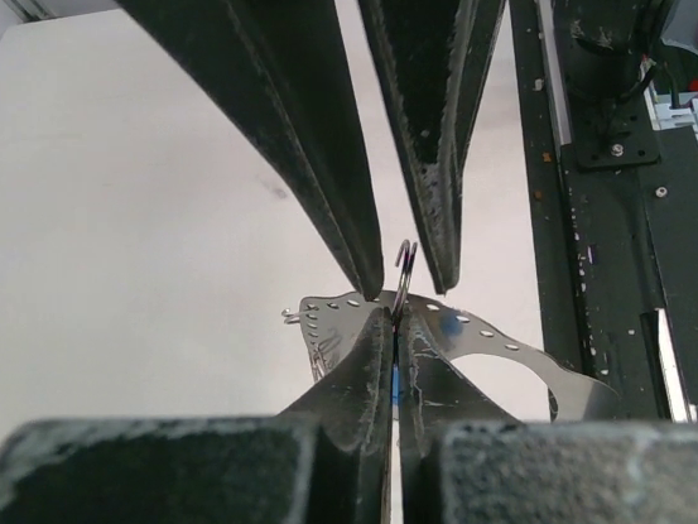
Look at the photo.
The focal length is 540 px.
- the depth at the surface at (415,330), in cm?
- ~12.3 centimetres
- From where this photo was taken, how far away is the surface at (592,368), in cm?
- ~39.4 centimetres
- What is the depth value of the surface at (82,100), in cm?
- ~70.1 centimetres
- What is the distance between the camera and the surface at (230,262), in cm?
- ~53.1 centimetres
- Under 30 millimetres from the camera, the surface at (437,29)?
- no
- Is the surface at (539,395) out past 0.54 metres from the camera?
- no
